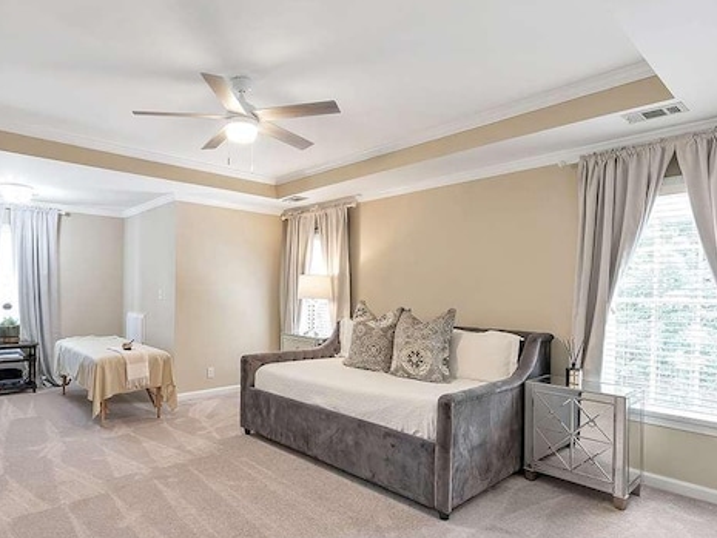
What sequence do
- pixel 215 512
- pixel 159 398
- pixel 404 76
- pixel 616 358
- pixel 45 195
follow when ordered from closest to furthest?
pixel 215 512
pixel 404 76
pixel 616 358
pixel 159 398
pixel 45 195

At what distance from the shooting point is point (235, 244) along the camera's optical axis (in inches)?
220

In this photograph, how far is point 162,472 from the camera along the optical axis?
119 inches

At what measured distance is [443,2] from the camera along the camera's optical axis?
7.37ft

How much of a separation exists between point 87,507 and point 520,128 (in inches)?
149

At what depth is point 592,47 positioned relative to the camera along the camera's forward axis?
2.66 metres

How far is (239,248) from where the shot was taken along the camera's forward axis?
222 inches

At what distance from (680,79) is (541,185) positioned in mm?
1382

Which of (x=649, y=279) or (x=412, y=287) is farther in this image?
(x=412, y=287)

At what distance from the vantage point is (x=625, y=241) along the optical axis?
3.39 meters

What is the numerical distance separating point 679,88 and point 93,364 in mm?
4796

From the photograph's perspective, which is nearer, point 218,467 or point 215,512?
point 215,512

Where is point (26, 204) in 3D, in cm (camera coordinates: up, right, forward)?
(82, -420, 535)

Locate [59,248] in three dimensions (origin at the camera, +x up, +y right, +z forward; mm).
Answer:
(273, -4139, 5849)

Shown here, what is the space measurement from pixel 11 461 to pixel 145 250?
3.23 m

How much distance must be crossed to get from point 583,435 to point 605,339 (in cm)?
74

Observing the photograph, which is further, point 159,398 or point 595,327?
point 159,398

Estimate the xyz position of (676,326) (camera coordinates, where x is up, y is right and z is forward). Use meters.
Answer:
(-0.40, 2.14, 3.29)

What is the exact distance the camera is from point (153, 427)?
4.00 meters

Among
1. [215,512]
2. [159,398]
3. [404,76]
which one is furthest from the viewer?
[159,398]

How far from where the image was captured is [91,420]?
4.13 meters

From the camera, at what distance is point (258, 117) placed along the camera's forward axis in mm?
2869

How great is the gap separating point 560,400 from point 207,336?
3.83 metres
